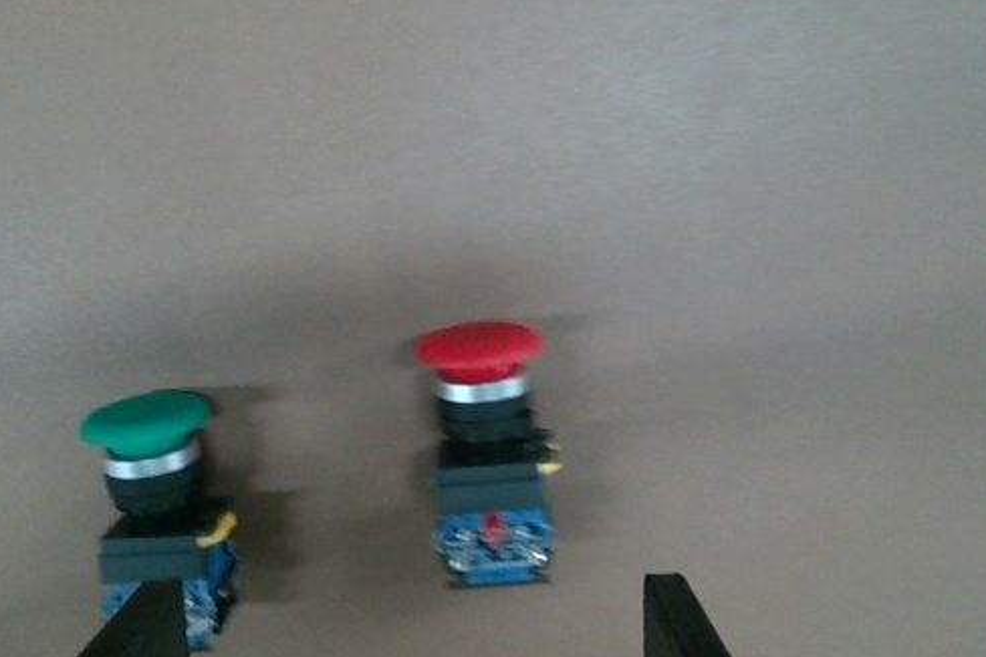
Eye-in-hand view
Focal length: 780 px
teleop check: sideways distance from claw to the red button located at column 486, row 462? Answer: Something like 1.8 cm right.
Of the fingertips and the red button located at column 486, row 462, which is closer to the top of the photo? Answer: The red button located at column 486, row 462 is closer to the top edge than the fingertips.
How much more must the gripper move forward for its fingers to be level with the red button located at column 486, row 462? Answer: 7.4 cm more.
